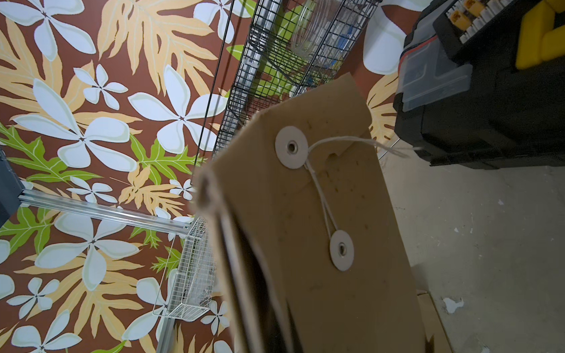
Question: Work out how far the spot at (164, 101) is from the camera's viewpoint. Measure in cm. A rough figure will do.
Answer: Depth: 50 cm.

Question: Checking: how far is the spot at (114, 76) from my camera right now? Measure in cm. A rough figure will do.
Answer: Around 45 cm.

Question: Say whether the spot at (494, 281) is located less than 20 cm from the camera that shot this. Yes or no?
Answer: No.

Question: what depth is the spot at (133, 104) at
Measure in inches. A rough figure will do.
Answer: Looks like 19 in.

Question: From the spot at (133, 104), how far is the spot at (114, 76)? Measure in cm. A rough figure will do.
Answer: Estimated: 6 cm.

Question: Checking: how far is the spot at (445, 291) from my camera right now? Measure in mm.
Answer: Estimated at 388 mm.

